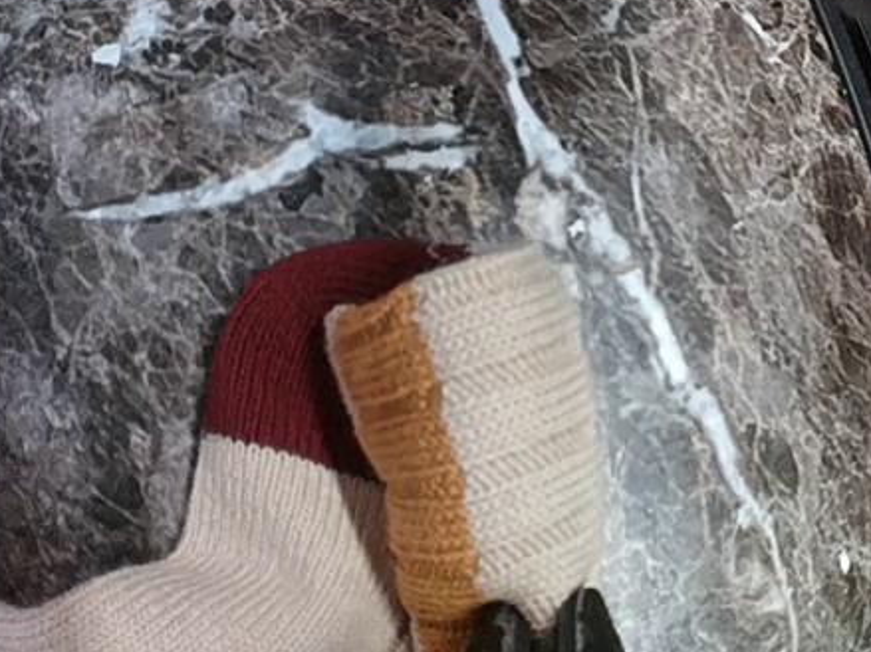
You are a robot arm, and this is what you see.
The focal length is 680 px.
Please tell me if, in the camera image, the end effector must shift up or down to be aimed at the sock at (463, 373).
up
Which way should I jog the tool to line it up with the sock at (463, 373), left or right?
left
How far is the sock at (463, 373) from me, looking through this camera?
8.2cm
